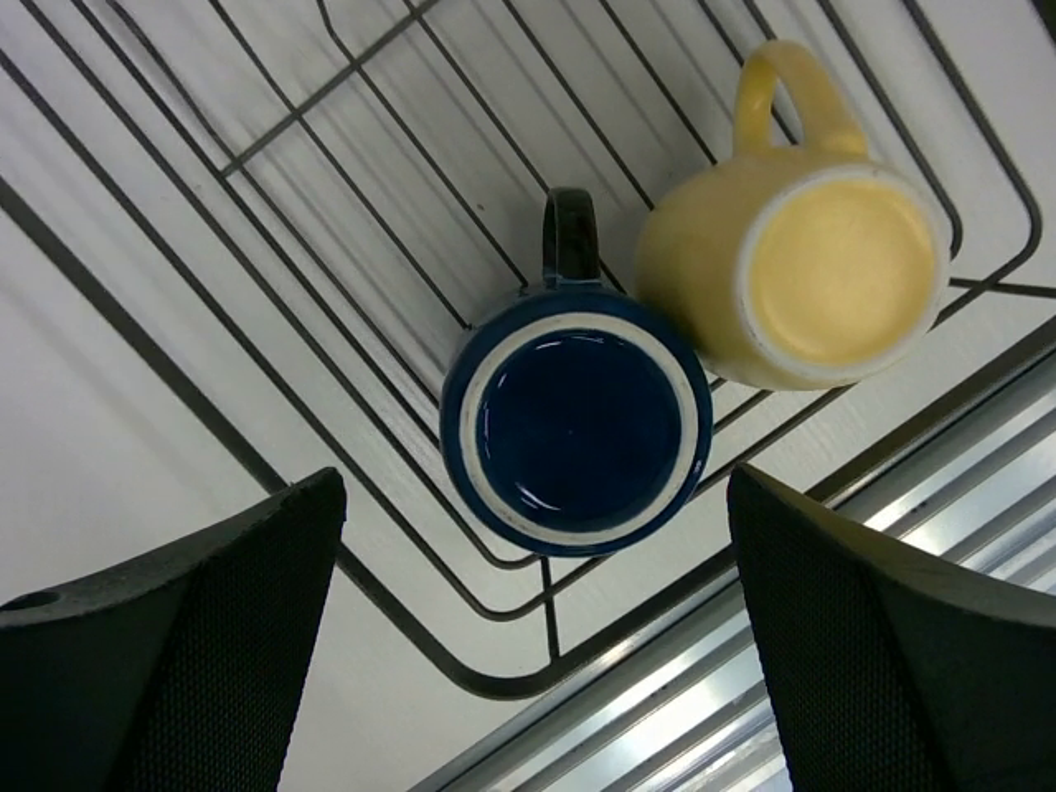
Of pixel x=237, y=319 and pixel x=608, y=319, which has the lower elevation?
pixel x=237, y=319
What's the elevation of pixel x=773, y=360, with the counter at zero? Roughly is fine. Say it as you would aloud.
five inches
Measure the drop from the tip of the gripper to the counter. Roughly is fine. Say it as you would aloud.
six inches
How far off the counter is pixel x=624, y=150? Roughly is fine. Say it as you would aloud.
zero inches
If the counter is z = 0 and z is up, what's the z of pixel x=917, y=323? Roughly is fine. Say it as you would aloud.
five inches
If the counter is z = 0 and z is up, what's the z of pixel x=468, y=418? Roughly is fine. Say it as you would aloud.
four inches
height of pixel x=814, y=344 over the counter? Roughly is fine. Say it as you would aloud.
five inches
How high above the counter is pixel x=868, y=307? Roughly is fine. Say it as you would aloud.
five inches
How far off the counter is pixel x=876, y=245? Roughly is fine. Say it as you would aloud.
five inches
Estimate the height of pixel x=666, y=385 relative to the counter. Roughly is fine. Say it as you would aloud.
four inches
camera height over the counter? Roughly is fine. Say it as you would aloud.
eleven inches
